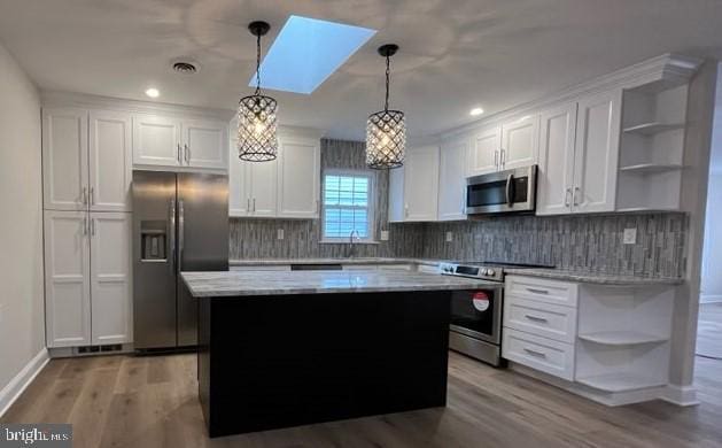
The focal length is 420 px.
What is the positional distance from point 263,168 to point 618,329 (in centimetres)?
357

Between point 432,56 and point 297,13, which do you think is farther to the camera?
point 432,56

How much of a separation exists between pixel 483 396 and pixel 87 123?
3.99 meters

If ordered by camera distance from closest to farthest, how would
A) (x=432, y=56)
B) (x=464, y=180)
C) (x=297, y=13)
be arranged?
(x=297, y=13), (x=432, y=56), (x=464, y=180)

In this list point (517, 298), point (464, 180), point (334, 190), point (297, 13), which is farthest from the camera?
point (334, 190)

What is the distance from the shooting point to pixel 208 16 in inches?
88.3

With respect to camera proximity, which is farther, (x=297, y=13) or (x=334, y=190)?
(x=334, y=190)

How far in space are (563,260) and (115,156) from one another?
4.15 m

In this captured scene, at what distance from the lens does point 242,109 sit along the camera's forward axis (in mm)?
2338

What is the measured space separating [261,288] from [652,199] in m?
2.85

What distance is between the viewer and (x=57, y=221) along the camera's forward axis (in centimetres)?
366

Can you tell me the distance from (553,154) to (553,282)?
1.07 meters

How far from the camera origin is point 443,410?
2783 millimetres

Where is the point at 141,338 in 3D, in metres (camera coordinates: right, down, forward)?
(-1.97, 1.03, 3.82)

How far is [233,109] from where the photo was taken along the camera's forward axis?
4117 mm

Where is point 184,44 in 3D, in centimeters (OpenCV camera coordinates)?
(-108, -110, 259)

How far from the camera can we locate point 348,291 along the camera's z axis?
2.16 metres

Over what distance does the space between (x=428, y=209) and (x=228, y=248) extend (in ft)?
7.52

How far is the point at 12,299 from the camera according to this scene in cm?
283

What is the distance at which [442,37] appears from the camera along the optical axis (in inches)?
96.2

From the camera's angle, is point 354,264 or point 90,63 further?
point 354,264

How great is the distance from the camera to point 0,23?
93.1 inches

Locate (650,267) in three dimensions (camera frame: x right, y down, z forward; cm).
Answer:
(214, 32, 314)
